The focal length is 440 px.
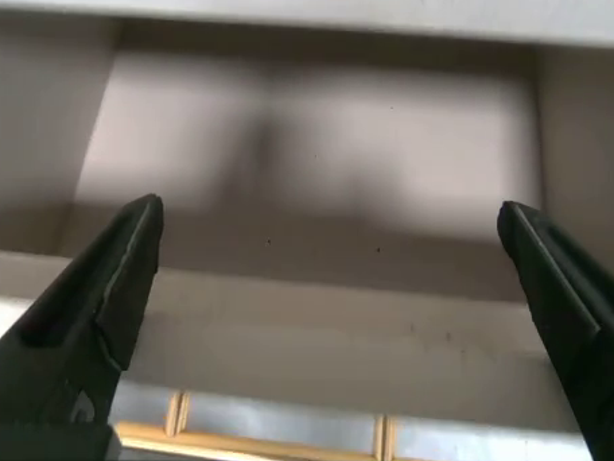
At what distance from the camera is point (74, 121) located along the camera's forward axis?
327 mm

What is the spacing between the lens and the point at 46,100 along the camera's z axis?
293 mm

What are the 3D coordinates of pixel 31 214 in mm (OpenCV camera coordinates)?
(-183, -10, 289)

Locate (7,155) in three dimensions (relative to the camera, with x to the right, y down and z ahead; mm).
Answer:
(-185, -46, 267)

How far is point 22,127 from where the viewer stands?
0.906 feet

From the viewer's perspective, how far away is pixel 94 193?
34.0cm

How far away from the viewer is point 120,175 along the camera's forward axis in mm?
345

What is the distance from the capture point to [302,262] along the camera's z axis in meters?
0.324

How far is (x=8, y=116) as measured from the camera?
264 mm

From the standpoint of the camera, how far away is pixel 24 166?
0.282 meters

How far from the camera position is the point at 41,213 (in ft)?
0.976
